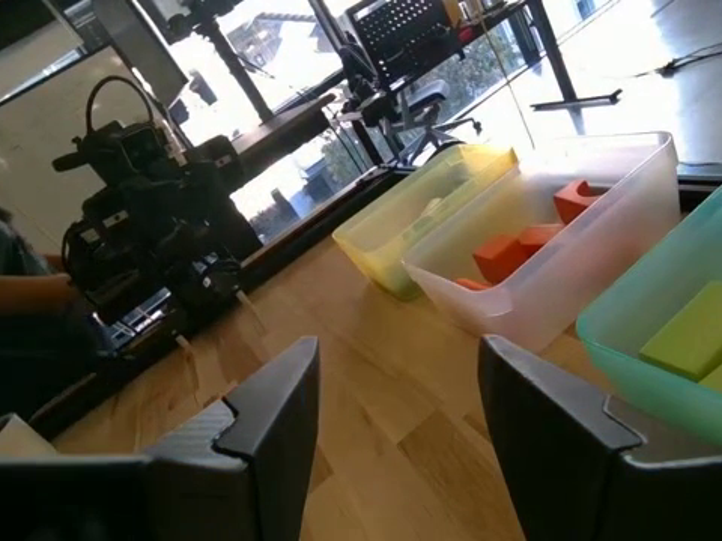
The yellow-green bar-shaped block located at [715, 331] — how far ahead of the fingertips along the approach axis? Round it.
The yellow-green bar-shaped block located at [715, 331] is 11 centimeters ahead.

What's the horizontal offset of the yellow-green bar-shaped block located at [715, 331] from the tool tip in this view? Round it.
Something like 16 centimeters to the right.

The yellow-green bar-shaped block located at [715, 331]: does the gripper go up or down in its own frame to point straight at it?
For pointing at the yellow-green bar-shaped block located at [715, 331], the required vertical shift in the tool frame is down.

